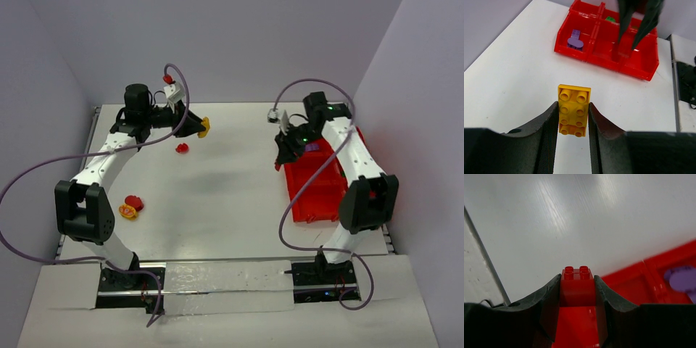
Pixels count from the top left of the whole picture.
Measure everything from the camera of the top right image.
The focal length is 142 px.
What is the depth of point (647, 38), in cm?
55.4
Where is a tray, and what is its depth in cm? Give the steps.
Location: (609, 63)
Opposite edges: (563, 22), (657, 51)
Size in pixels = √((657 - 563)² + (51 - 22)²) = 98 px
Physical size ≈ 35.8 cm
Distance from the camera = focal length × physical size / size in pixels = 142 × 35.8 / 98 = 51.9 cm
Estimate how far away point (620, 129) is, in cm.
8.0
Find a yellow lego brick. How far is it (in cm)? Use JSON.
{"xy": [573, 108], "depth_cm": 14.3}
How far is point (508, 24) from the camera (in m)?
0.571
